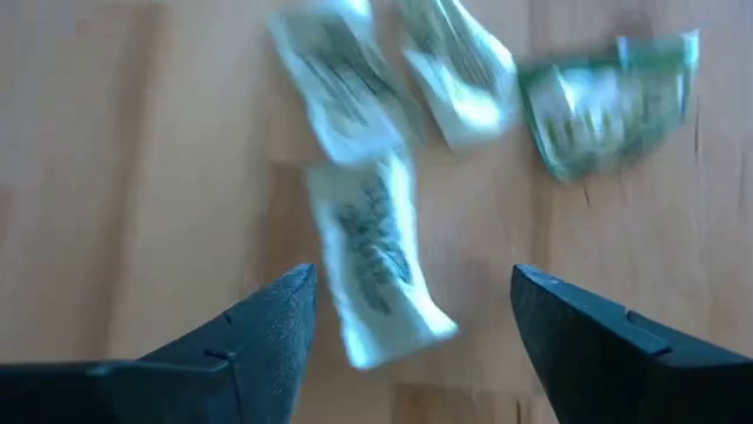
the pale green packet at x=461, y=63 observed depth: 12.3 centimeters
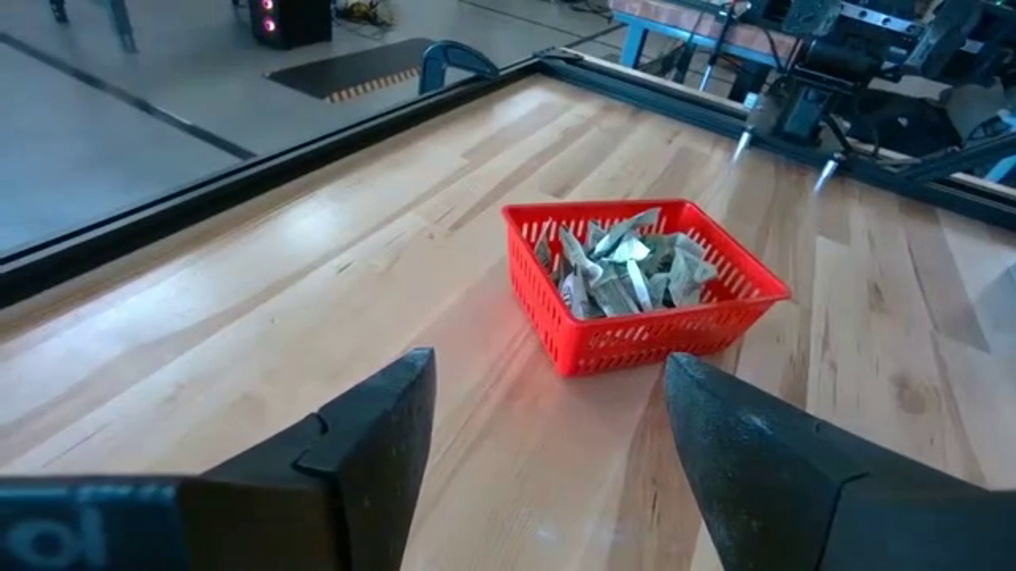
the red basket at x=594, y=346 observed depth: 28.1 centimeters
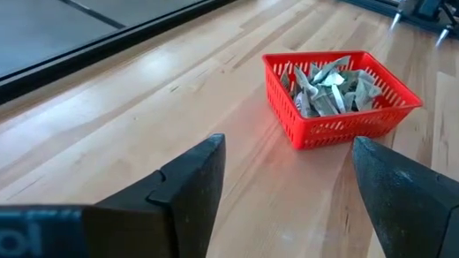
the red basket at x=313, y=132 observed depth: 28.1 centimeters
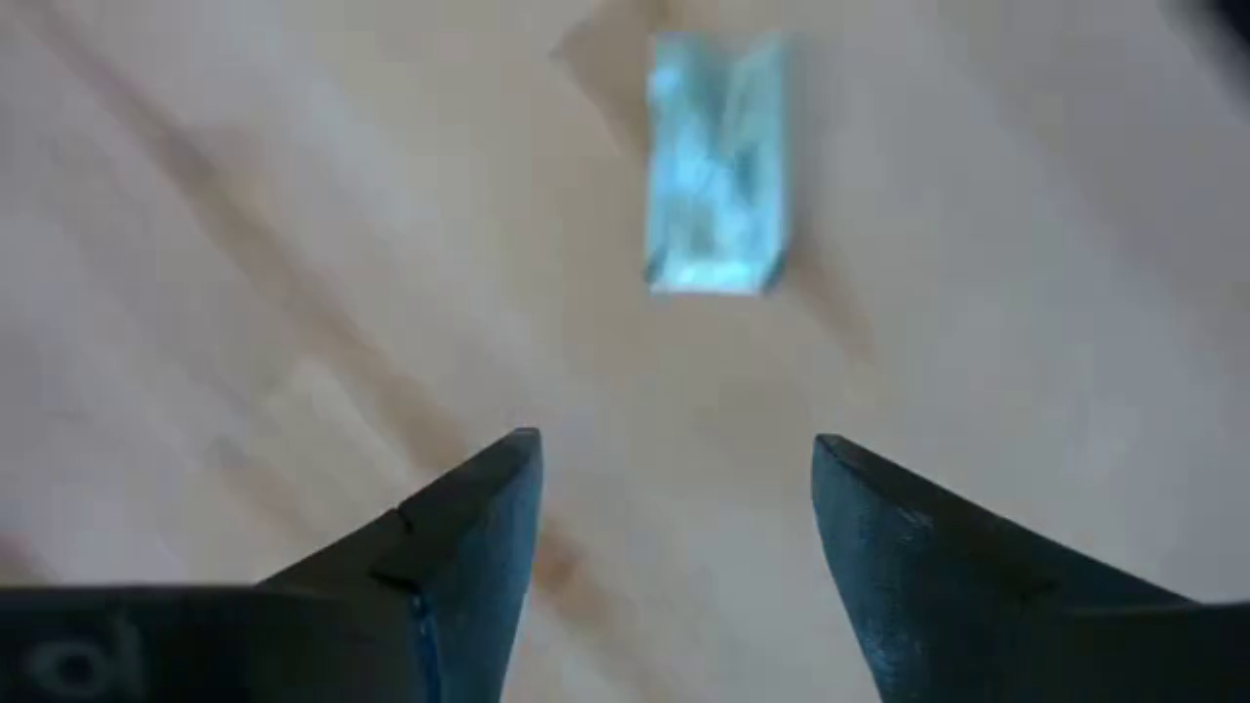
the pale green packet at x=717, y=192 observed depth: 14.9 centimeters
